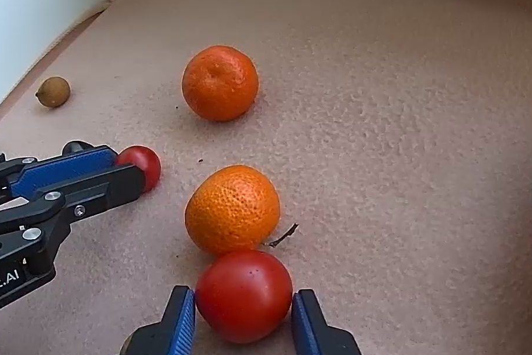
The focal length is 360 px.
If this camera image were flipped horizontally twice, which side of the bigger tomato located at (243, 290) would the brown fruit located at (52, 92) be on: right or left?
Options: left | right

left

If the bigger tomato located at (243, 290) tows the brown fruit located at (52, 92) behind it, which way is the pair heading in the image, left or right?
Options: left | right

right

